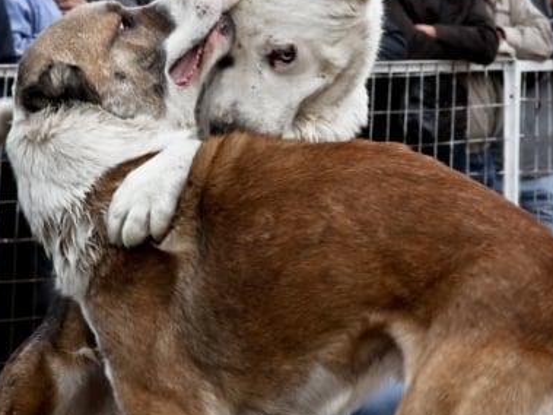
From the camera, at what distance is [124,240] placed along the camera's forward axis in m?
3.96

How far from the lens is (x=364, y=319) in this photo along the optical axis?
12.0 ft

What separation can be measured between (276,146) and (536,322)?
1.02 m

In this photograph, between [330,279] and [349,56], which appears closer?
[330,279]

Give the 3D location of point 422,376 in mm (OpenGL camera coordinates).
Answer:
(347, -401, -3443)

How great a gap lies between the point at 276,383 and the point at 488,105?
4557mm

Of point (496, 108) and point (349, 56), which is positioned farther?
point (496, 108)

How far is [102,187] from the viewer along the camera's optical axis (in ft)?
13.7

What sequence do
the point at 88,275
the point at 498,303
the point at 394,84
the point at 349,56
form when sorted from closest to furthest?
1. the point at 498,303
2. the point at 88,275
3. the point at 349,56
4. the point at 394,84

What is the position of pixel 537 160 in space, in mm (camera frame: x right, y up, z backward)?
(1509, 275, -8349)

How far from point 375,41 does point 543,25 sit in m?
3.78

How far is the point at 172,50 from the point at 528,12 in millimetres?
4427

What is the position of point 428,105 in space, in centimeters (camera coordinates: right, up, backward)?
(82, 55, -783)

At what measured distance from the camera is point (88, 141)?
423cm

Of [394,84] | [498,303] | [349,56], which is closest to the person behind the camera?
[498,303]

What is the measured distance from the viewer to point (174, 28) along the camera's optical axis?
4.54 m

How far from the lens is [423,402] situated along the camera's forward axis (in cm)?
340

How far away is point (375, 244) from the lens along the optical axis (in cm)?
369

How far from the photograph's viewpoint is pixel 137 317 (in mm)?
3967

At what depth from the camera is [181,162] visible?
409cm

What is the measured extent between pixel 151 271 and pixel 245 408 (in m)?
0.46

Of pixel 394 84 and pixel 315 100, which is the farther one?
pixel 394 84

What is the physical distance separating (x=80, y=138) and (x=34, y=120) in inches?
6.6
